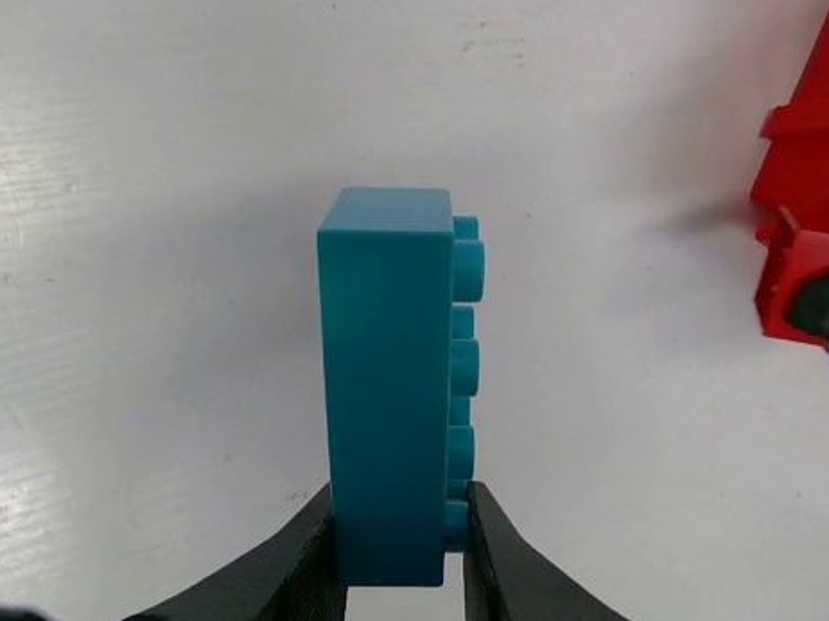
the teal-blue lego depth - 10.2 cm
approx. length of the teal-blue lego - 7.0 cm
